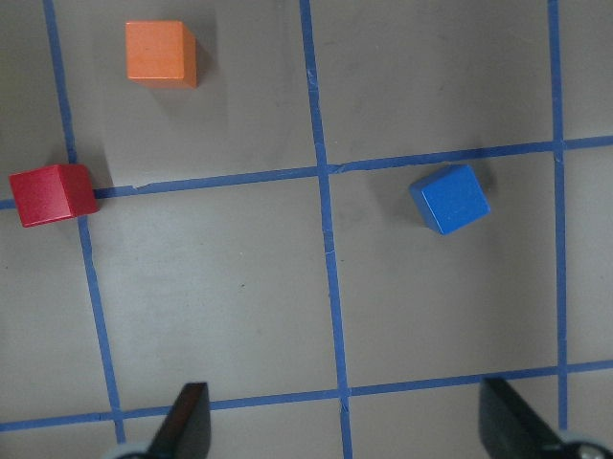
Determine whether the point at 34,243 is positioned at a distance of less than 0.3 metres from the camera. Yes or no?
no
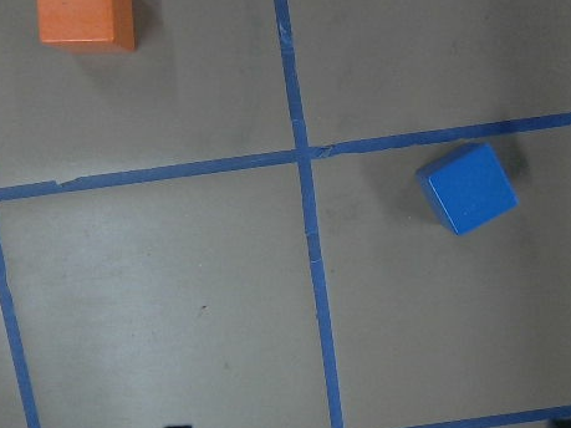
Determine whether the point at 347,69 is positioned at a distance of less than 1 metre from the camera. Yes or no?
yes
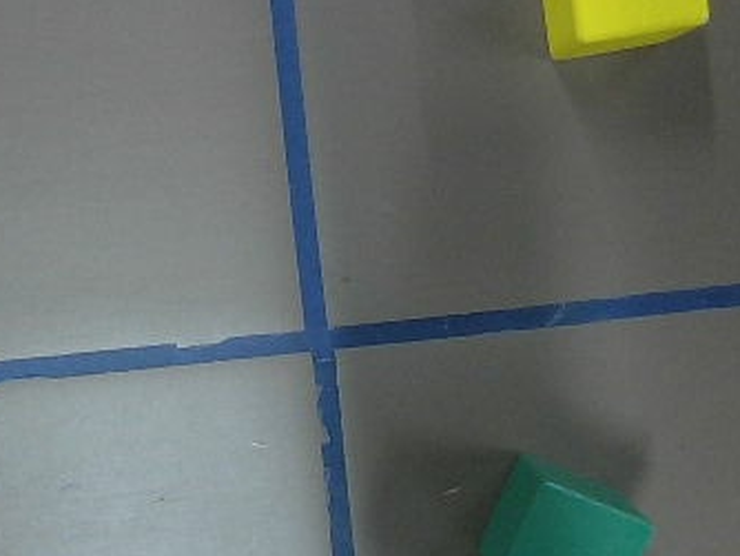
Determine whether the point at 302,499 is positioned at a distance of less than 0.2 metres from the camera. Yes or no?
no
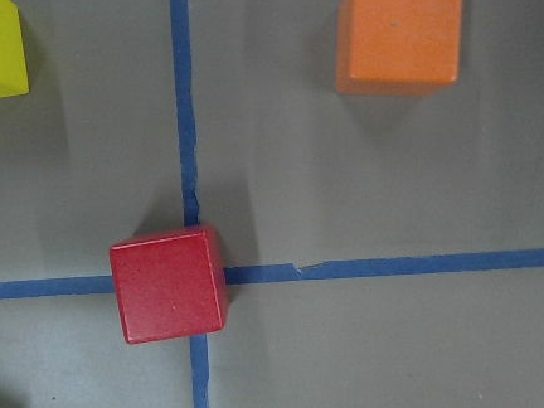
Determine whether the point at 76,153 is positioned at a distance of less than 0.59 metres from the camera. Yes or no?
yes
